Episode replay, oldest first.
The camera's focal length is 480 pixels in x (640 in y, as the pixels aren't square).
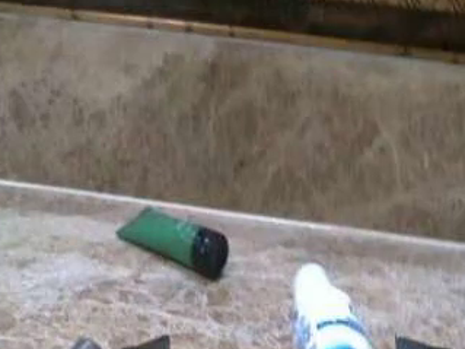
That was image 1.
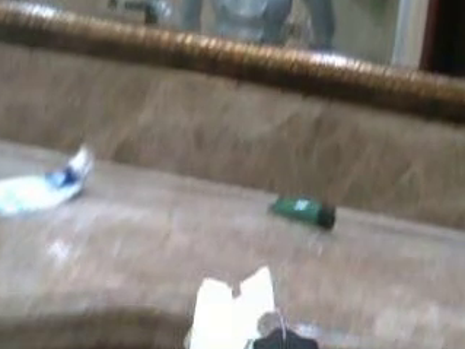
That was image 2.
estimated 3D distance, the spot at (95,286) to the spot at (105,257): 6.0 cm
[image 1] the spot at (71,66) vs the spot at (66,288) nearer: the spot at (66,288)
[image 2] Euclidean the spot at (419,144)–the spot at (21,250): 56.7 cm
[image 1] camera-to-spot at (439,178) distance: 42.0 cm
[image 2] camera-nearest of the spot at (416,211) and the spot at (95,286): the spot at (95,286)
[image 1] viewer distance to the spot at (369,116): 41.9 cm
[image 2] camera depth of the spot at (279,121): 75.7 cm
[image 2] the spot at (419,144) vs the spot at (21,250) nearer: the spot at (21,250)
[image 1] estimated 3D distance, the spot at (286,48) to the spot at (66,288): 23.4 cm
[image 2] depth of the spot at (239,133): 76.8 cm
